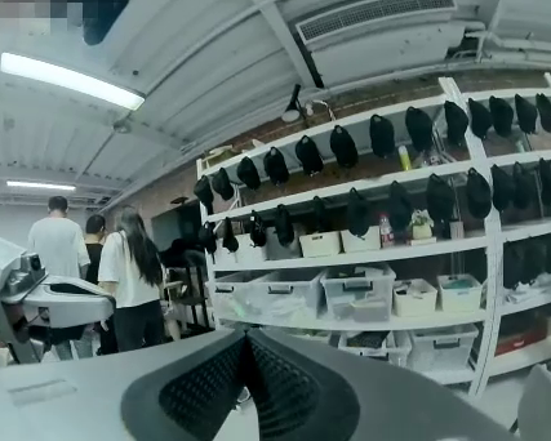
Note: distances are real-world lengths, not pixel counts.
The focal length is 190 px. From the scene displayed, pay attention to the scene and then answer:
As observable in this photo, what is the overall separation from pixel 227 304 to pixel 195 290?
1.08 meters

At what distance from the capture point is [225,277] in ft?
5.41

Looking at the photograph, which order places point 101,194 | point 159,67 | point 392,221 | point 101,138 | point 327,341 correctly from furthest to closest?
point 101,194 > point 101,138 > point 159,67 > point 327,341 > point 392,221

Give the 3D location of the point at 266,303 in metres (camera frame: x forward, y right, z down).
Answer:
(1.281, -0.054, 0.576)

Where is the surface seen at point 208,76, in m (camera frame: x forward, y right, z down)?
(1.709, -0.641, -1.502)

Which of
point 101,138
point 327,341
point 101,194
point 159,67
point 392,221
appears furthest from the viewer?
point 101,194

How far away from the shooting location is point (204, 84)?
1803 mm

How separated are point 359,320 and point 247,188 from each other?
169.3 cm

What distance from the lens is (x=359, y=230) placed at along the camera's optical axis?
3.515 ft

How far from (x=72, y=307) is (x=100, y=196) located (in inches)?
217.02

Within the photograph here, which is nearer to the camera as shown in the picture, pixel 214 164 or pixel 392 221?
pixel 392 221

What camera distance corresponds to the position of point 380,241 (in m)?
1.16

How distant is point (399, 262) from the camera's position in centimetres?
148.9

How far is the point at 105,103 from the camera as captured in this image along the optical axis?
1528 millimetres

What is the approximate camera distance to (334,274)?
4.461 ft

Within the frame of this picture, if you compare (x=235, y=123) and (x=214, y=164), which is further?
(x=235, y=123)

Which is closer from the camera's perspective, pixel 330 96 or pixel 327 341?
pixel 327 341

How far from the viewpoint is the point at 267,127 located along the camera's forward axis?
2.19m

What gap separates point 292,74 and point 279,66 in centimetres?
18.5

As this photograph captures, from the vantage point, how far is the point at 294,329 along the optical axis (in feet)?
4.38

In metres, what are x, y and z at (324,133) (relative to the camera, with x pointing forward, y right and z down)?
(1.234, 0.326, -0.567)

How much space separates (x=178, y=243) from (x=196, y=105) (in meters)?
1.71

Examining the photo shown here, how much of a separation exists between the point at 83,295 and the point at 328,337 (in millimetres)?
1400
